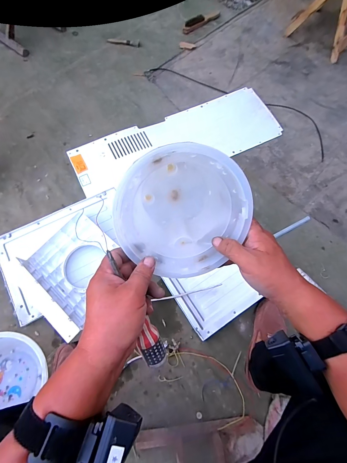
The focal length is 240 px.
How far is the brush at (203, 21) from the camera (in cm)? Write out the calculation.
Edge pixels: (182, 31), (219, 12)
Real size across the line of sight ~ 20.6 cm
Size in the image = sqrt((219 - 182)**2 + (31 - 12)**2) = 42 px
Distance from the camera = focal length * real size / size in the image = 240 * 20.6 / 42 = 117.7 cm
